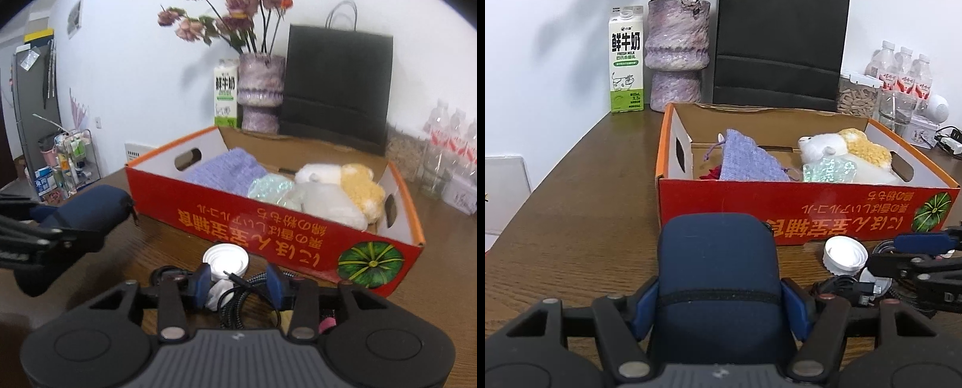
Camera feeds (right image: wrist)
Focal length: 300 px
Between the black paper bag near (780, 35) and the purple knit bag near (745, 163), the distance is 35.0 centimetres.
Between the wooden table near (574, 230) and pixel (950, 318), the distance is 37.1 centimetres.
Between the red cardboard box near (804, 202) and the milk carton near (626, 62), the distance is 49.6 centimetres.
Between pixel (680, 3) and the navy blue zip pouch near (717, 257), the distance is 51.0 centimetres.
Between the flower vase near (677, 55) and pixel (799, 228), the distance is 42.8 centimetres.
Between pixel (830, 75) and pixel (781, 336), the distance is 56.6 centimetres.
